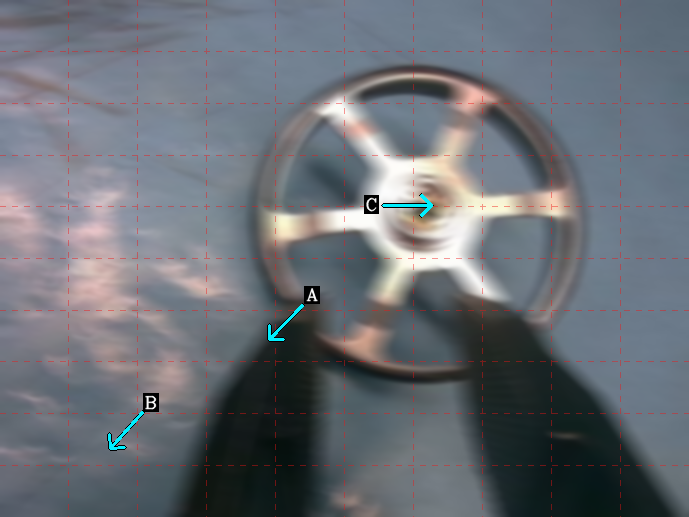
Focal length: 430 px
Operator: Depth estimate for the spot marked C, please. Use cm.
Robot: 11.0
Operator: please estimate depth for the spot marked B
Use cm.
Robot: 9.6
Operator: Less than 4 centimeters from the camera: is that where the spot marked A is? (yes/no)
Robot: No.
